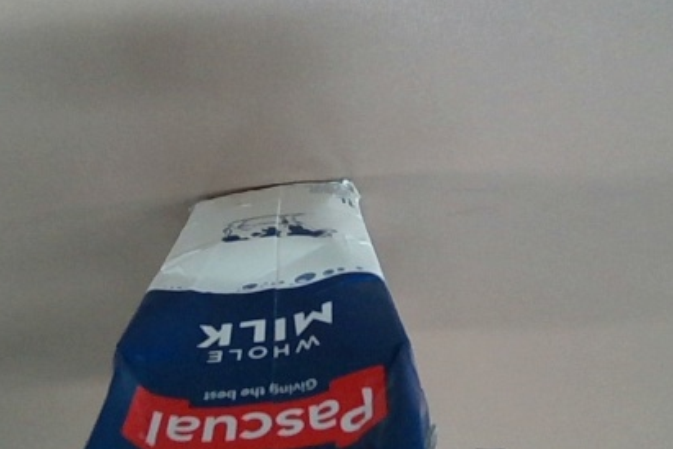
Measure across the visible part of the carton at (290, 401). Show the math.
Physical size ≈ 6.7 cm
Opposite edges: (105, 401), (424, 401)
Apparent size = 424 - 105 = 319 px
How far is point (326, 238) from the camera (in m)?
0.21
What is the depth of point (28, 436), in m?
0.32
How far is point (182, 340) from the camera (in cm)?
15.6
